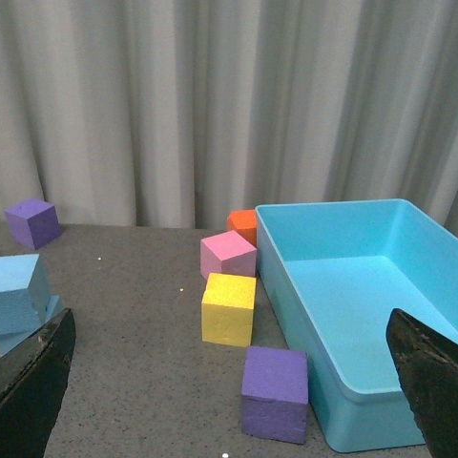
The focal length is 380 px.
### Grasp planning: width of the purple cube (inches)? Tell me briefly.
The purple cube has a width of 2.3 inches.

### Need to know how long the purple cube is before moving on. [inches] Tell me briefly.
Measured along its longest side, the purple cube is about 3.2 inches.

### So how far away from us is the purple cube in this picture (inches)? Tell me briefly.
Seen from the camera, the purple cube lies at a depth of 13.3 inches.

